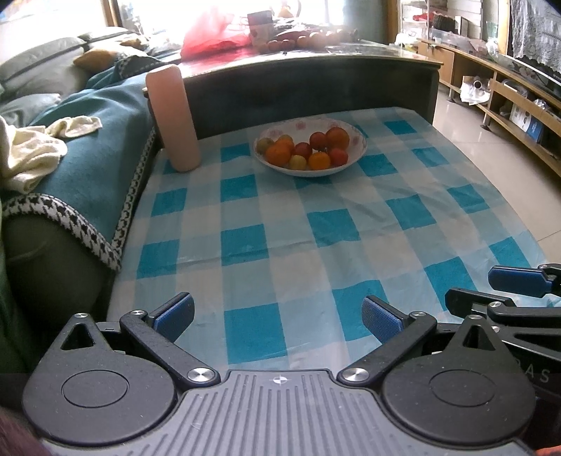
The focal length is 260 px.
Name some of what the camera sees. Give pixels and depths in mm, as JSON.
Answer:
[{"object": "bench", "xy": [315, 245], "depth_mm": 299}, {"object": "teal blanket", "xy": [87, 140], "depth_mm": 274}]

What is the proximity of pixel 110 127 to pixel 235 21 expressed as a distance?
2.037 feet

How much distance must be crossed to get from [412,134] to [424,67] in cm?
18.0

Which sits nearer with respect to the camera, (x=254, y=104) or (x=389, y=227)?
(x=389, y=227)

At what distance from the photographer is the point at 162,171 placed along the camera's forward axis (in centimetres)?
44.4

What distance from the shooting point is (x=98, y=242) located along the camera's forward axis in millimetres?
255

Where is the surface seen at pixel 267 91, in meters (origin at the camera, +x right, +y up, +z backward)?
(-0.025, 0.281, -0.452)

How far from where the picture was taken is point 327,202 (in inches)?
13.55

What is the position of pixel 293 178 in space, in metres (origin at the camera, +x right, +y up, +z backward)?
(0.020, 0.088, -0.387)

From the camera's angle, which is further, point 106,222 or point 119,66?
point 119,66

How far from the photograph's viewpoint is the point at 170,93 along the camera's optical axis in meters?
0.328

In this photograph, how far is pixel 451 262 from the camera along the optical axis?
0.256 meters

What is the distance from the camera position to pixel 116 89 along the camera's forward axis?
1.288 feet

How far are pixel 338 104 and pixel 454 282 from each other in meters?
0.422

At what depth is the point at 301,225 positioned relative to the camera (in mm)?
322

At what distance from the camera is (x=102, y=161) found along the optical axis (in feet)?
0.940

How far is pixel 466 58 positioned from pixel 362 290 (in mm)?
1802

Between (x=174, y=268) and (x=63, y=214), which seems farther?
(x=174, y=268)
